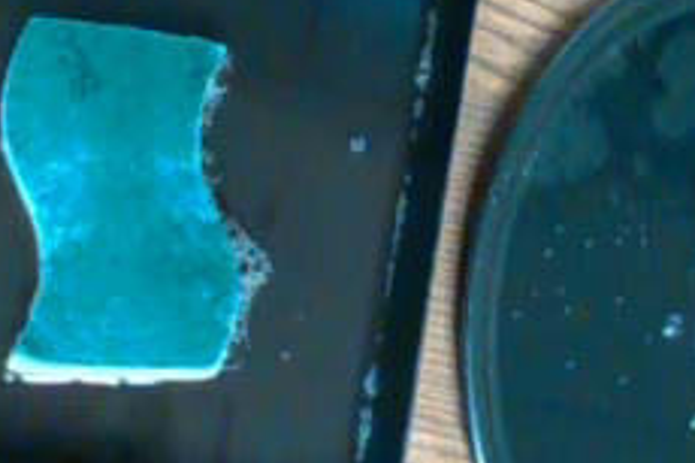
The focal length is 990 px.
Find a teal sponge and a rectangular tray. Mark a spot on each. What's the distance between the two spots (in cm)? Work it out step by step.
Teal sponge: at (116, 201), depth: about 32.3 cm
Rectangular tray: at (288, 446), depth: about 34.9 cm
Difference across the image: about 10.3 cm
Depth difference = 34.9 - 32.3 = 2.6 cm
Total distance = sqrt(difference across the image^2 + depth difference^2) = sqrt(10.3^2 + 2.6^2) = 10.6 cm
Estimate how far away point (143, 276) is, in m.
0.322
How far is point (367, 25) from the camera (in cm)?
38.1
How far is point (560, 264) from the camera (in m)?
0.391
